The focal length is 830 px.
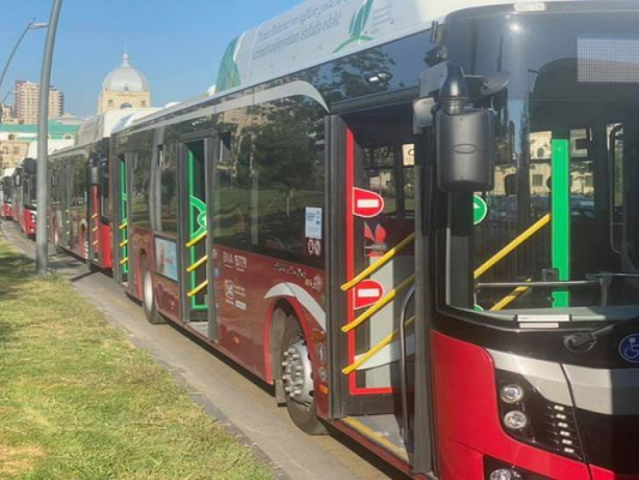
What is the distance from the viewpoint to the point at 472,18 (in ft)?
12.8

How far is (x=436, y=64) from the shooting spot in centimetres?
419

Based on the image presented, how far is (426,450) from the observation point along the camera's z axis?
4.51m

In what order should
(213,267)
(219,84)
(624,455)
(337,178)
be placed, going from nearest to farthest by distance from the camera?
(624,455)
(337,178)
(213,267)
(219,84)

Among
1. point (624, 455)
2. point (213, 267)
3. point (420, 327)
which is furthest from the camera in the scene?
point (213, 267)

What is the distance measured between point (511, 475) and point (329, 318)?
2.07m

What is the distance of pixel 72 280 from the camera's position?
17.3m

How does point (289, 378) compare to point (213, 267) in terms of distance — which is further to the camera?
point (213, 267)

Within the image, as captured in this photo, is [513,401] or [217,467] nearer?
[513,401]

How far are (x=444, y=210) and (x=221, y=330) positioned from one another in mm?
4793

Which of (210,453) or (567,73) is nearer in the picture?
(567,73)

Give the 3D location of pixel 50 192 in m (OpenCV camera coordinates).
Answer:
(-7.73, -1.36, 23.81)

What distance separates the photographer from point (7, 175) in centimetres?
4774

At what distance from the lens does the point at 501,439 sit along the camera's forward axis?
372 centimetres

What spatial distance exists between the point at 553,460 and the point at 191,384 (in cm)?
510

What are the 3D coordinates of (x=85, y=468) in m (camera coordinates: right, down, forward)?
(-1.52, 1.49, 5.39)

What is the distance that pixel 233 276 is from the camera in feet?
25.9

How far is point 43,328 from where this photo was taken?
10.6 meters

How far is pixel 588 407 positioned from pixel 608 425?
4.3 inches

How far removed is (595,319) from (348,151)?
228cm

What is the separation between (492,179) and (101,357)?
6.26 meters

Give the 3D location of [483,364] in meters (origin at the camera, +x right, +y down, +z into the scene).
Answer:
(0.73, 0.56, 3.76)

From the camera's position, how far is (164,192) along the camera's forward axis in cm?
1042
